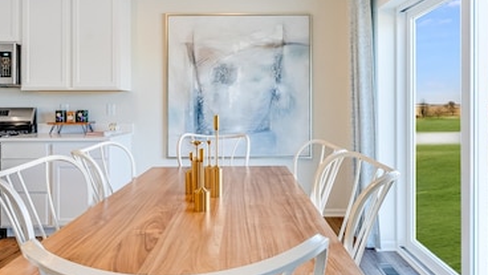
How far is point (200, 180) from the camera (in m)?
1.40
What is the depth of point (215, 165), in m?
1.62
